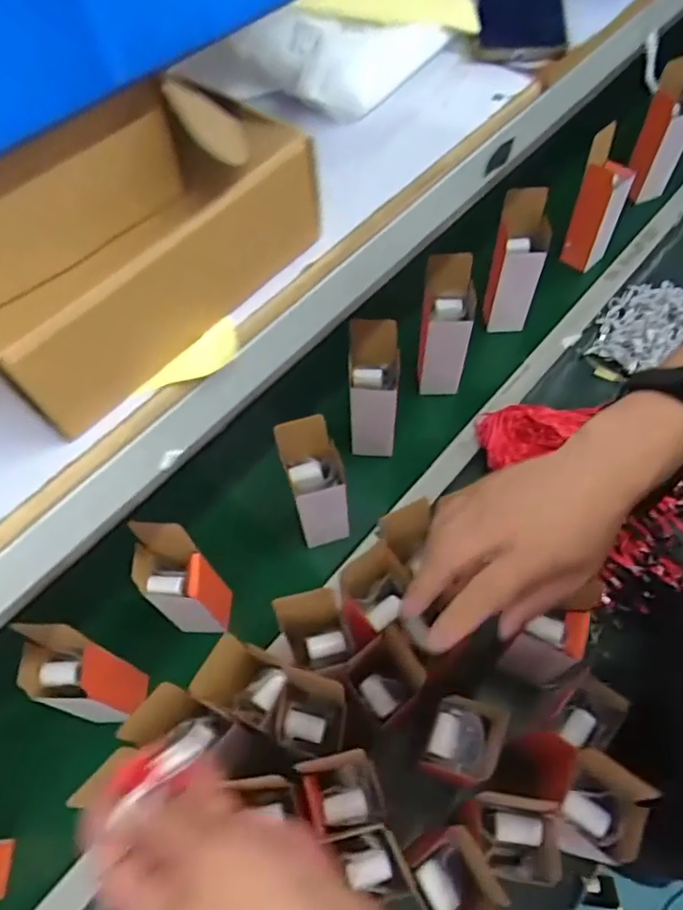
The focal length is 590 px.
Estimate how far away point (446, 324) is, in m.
0.864
